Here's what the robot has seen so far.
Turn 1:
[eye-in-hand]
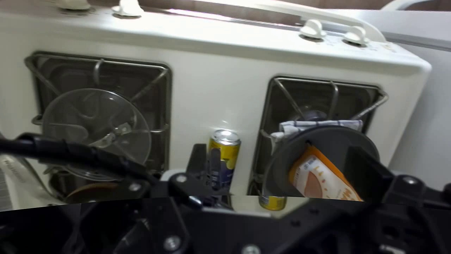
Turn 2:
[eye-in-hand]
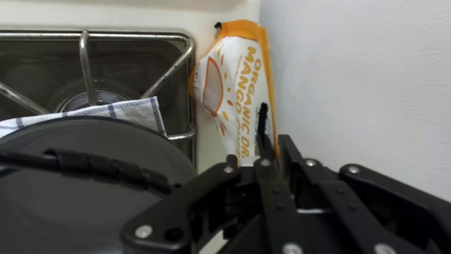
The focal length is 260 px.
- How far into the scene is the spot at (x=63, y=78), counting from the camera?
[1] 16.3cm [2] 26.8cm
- 2
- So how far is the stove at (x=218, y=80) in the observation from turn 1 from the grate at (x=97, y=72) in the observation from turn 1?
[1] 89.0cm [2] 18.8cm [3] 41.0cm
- 2
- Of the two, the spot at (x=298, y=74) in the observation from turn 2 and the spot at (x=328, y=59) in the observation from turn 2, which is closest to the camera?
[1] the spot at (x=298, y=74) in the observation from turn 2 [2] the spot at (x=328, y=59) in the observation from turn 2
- 2
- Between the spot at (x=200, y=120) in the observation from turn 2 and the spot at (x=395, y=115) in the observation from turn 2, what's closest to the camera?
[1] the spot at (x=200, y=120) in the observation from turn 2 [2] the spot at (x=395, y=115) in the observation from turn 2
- 2
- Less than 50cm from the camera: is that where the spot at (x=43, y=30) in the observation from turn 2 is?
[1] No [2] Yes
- 2
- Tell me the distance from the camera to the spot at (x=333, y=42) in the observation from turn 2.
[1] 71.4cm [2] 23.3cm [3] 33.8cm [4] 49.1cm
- 2
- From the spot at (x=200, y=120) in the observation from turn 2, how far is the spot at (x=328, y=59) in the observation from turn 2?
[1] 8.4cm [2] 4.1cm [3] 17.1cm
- 3
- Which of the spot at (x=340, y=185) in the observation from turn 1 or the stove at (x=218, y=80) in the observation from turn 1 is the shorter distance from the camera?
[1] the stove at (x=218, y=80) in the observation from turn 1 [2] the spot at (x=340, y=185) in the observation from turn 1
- 2
